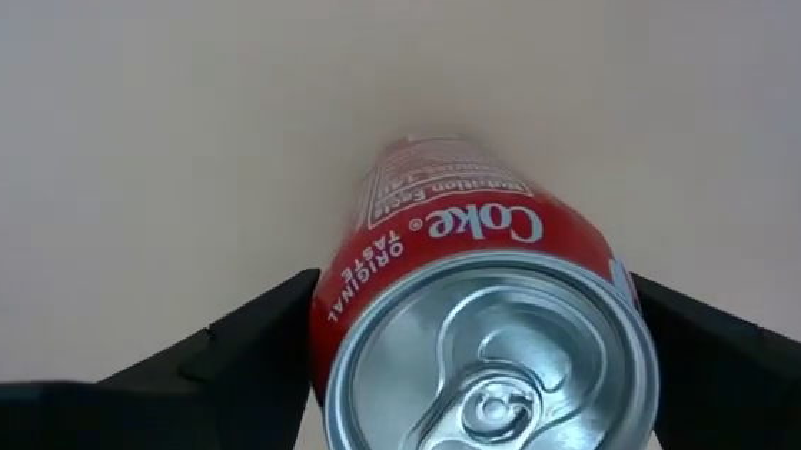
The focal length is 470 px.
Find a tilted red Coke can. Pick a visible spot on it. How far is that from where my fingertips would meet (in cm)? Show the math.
Where the fingertips would meet: pixel (467, 292), depth ≈ 11.0 cm
Tilted red Coke can: pixel (485, 365), depth ≈ 7.4 cm
Ahead = object depth - fingertip depth = 7.4 - 11.0 = -3.6 cm
Right of the fingertips ≈ 0.0 cm
Down from the fingertips ≈ 0.6 cm
Distance = sqrt(ahead^2 + right^2 + down^2) = sqrt((-3.6)^2 + 0.0^2 + 0.6^2) = 3.6 cm
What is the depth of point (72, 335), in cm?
17.4
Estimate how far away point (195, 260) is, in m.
0.17
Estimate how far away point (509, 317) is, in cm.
7.4
